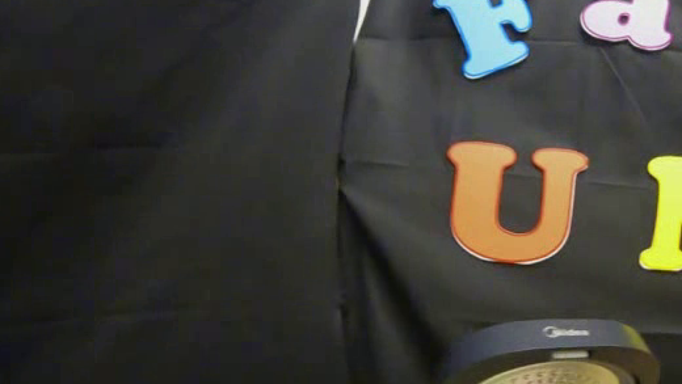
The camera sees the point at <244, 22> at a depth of 85 cm.
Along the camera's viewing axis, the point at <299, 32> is 96 cm out.
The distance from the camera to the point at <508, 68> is 92 cm.
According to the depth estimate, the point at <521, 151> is 88 cm from the camera.
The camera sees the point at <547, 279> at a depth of 81 cm.
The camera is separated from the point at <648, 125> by 73 cm.
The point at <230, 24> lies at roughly 82 cm from the camera.
